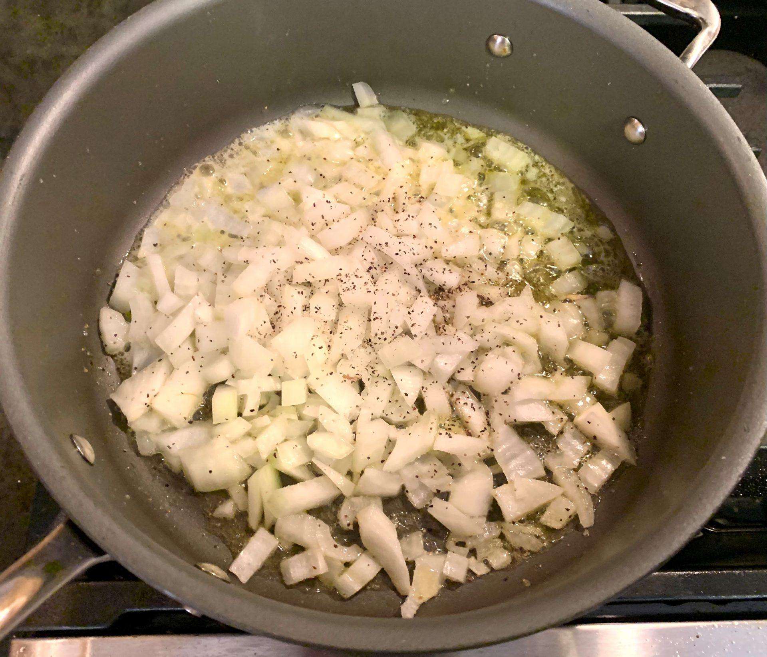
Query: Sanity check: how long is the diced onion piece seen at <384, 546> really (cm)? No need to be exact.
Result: 3 centimeters
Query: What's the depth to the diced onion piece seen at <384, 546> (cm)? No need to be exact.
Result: 26 centimeters
